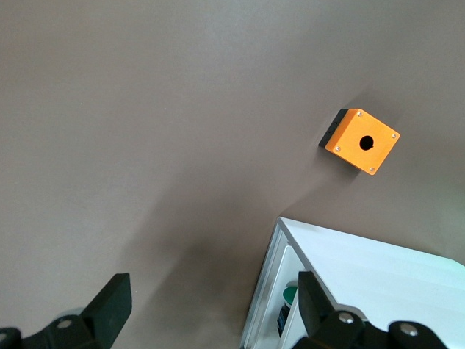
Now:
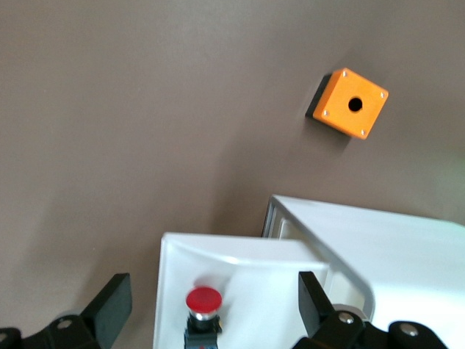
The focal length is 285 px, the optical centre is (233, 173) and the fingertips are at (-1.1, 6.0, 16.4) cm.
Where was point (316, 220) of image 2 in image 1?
[317, 249]
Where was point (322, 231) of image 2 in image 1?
[320, 263]
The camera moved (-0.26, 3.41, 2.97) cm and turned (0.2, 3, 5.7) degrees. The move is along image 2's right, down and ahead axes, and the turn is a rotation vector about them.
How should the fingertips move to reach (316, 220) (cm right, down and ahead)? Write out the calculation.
Same point in image 1: (317, 249)
Lens distortion: small
With the camera's turn undone = (317, 249) rotated by (-0.2, -3, -5.7) degrees = (308, 241)
Parallax in y = 241 - 220 = 21 px
Pixels from centre = 241 - 173 = 68 px
Depth = (focal length * move down - pixels from centre * move ahead) / parallax = (285 * 3.41 - 68 * 2.97) / 21 = (971.85 - 201.96) / 21 = 769.89 / 21 = 36.7 cm
Right of the camera = (x - centre x) * depth / focal length = (316 - 233) * 36.7 / 285 = 10.7 cm
Down from the camera = (y - centre y) * depth / focal length = (220 - 173) * 36.7 / 285 = 6.1 cm
From the fingertips = (right, down, depth) - fingertips = (10.7, 6.1, 36.7) - (-1.1, 6.0, 16.4) = (11.8, 0.1, 20.3) cm
Would closing now pinch that exact spot? no
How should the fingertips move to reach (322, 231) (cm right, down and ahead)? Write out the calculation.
Same point in image 1: (320, 263)
Lens distortion: small
With the camera's turn undone = (320, 263) rotated by (-0.2, -3, -5.7) degrees = (312, 254)
Parallax in y = 254 - 231 = 23 px
Pixels from centre = 254 - 173 = 81 px
Depth = (focal length * move down - pixels from centre * move ahead) / parallax = (285 * 3.41 - 81 * 2.97) / 23 = (971.85 - 240.57) / 23 = 731.28 / 23 = 31.8 cm
Right of the camera: about 10.1 cm
Down from the camera: about 6.5 cm
From the fingertips = (right, down, depth) - fingertips = (10.1, 6.5, 31.8) - (-1.1, 6.0, 16.4) = (11.2, 0.5, 15.4) cm
Would closing now pinch that exact spot? no
